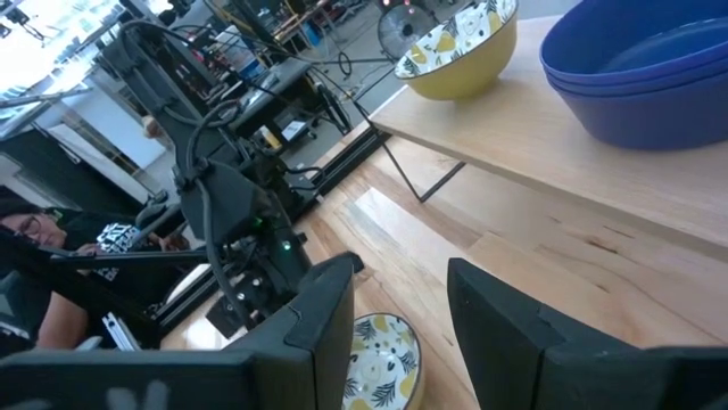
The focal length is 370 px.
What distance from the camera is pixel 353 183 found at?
28.06 inches

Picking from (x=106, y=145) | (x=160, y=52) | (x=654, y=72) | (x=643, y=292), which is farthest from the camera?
(x=106, y=145)

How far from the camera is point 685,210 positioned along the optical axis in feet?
0.528

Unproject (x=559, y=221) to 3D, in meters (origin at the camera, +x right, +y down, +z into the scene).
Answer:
(0.198, 0.015, 0.378)

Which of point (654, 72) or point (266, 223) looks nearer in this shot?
point (654, 72)

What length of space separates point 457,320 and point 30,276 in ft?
2.440

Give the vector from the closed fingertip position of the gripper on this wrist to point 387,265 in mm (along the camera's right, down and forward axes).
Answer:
(18, 58, 378)

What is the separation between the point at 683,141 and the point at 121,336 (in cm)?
79.2

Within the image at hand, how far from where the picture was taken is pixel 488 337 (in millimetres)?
78

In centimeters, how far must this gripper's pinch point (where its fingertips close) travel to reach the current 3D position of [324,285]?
3.1

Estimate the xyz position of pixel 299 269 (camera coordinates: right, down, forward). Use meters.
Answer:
(-0.062, 0.058, 0.350)

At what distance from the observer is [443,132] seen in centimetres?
33.7

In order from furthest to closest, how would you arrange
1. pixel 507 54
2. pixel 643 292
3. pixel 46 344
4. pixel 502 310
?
pixel 46 344, pixel 507 54, pixel 643 292, pixel 502 310

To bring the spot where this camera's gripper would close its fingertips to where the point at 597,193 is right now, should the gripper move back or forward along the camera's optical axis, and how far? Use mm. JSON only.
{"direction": "forward", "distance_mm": 83}

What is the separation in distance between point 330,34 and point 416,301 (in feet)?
15.179

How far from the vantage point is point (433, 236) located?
0.476m

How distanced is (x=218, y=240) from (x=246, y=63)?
1.419 m

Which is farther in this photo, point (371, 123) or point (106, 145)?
point (106, 145)

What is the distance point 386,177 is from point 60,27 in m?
4.379

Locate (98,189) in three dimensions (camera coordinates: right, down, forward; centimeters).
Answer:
(-277.0, -18.3, 380.1)

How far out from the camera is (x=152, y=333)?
699mm

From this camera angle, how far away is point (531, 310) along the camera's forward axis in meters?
0.072

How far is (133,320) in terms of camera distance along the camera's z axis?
2.228ft

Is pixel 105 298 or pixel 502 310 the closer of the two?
pixel 502 310

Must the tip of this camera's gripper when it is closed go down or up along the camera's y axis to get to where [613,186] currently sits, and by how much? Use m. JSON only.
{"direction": "up", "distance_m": 0.029}

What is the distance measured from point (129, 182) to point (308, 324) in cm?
467.6

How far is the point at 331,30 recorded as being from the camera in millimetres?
4450
